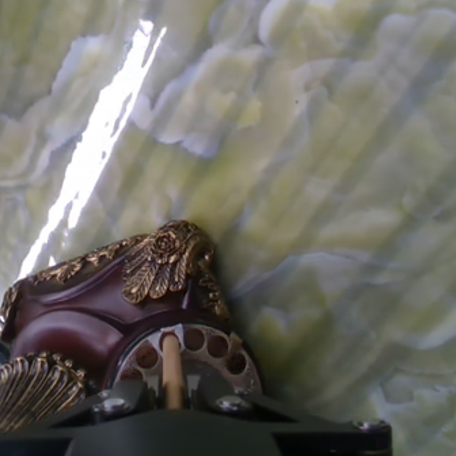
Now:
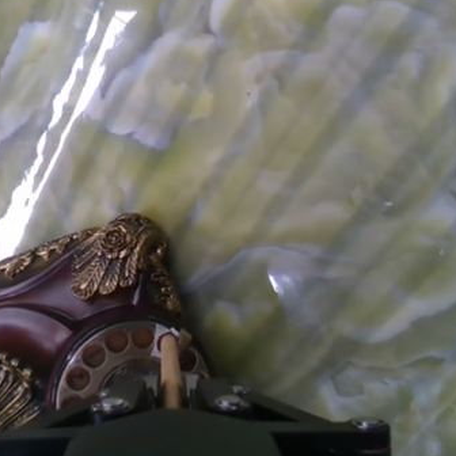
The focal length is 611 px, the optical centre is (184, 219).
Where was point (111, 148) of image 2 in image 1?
[160, 157]
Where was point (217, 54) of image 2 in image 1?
[266, 64]
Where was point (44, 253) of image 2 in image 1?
[94, 258]
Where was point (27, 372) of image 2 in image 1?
[81, 373]
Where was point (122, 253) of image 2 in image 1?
[172, 258]
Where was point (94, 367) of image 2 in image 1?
[147, 368]
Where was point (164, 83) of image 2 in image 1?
[213, 93]
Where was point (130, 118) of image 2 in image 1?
[179, 127]
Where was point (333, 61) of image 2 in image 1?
[382, 69]
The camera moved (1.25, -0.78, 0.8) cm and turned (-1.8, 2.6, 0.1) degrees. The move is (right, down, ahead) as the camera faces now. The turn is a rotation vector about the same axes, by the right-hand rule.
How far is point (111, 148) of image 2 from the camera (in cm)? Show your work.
In image 1: (160, 157)
Lens distortion: small
Without the rotation = (160, 157) rotated by (1.8, -2.6, -0.1) degrees = (132, 137)
Disparity in x = 132 - 111 = 21 px
Pixels from centre = 132 - 184 = -52 px
Depth = (focal length * move right - pixels from centre * move ahead) / disparity = (611 * 1.25 - (-52) * 0.8) / 21 = (763.75 - (-41.6)) / 21 = 805.35 / 21 = 38.4 cm
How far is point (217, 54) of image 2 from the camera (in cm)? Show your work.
In image 1: (266, 64)
Lens distortion: small
Without the rotation = (266, 64) rotated by (1.8, -2.6, -0.1) degrees = (238, 44)
Disparity in x = 238 - 217 = 21 px
Pixels from centre = 238 - 184 = 54 px
Depth = (focal length * move right - pixels from centre * move ahead) / disparity = (611 * 1.25 - 54 * 0.8) / 21 = (763.75 - 43.2) / 21 = 720.55 / 21 = 34.3 cm
